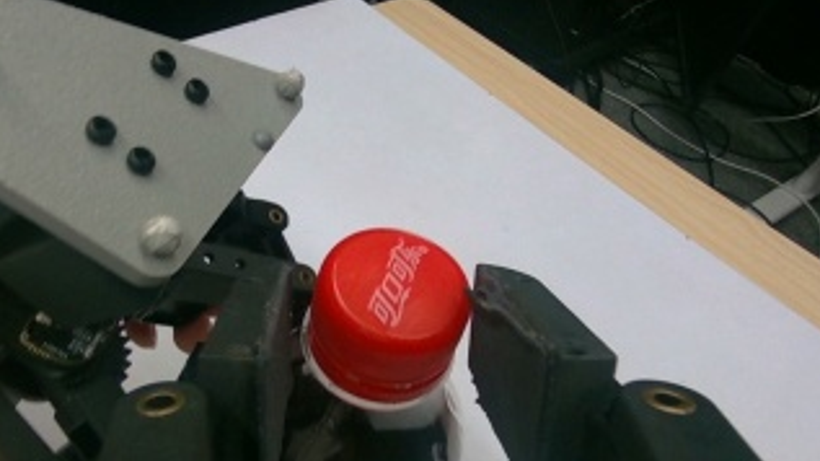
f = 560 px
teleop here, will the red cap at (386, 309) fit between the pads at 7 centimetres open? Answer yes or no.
yes
